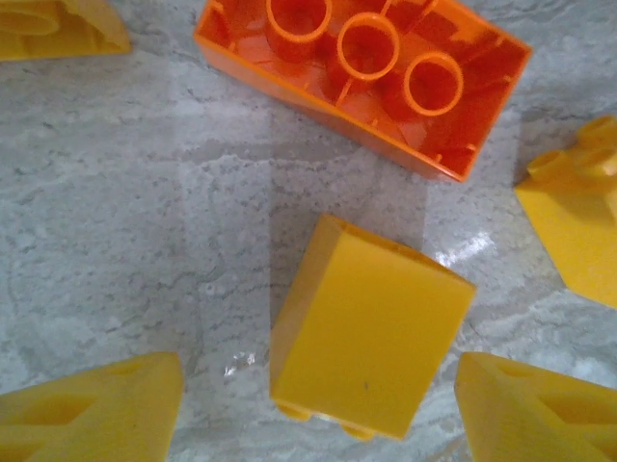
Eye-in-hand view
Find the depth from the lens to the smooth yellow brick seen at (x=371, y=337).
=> 78 mm
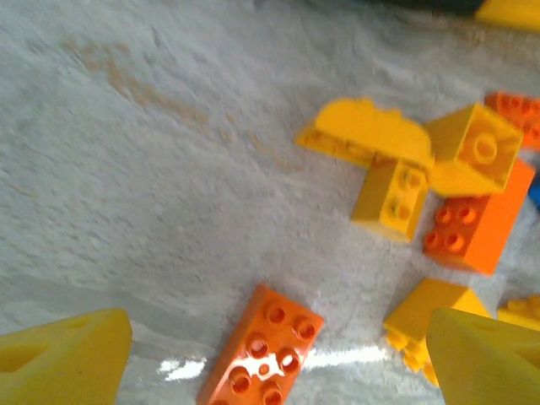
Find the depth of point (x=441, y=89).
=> 200 mm
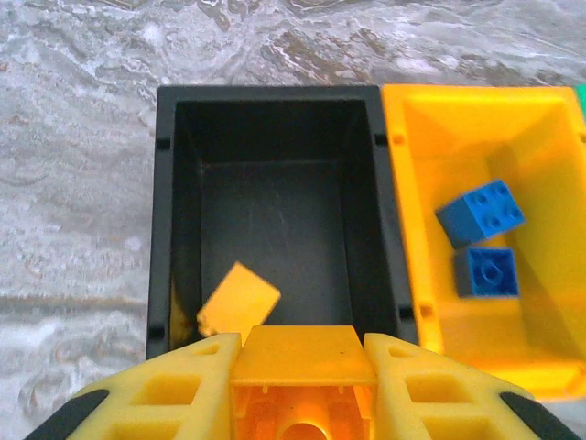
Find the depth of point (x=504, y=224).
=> 224 mm
